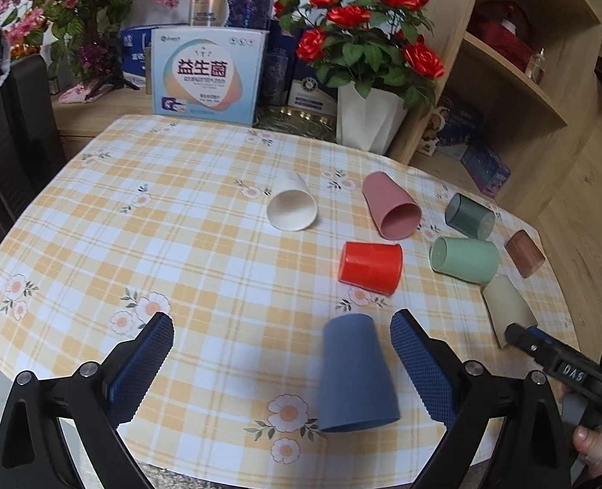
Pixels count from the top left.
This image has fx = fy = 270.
[request] Quick check: how far is the point at column 238, row 407 from the blue cup at column 355, row 373 (centimetres)?
[reply] 10.8 centimeters
[request] How far does the blue cup at column 355, row 373 lie from the point of view of this shot (centimetres)?
[reply] 19.9 centimeters
[request] Between the point at column 377, row 207 and the point at column 497, row 170, what's the distance (centimetres)?
[reply] 55.6 centimeters
[request] Depth reading at the point at column 497, row 170 (centimetres)?
[reply] 62.1 centimeters
[request] how far the point at column 276, row 174 from the point at column 288, row 323
Measure in centimetres.
[reply] 25.9 centimeters
[request] When you look at this photo, can you tell me which of the two, the point at column 377, row 207 or the point at column 288, row 323, is positioned farther away from the camera that took it?
[reply] the point at column 377, row 207
[request] the depth at the point at column 276, row 174 (centimetres)?
[reply] 43.8 centimeters
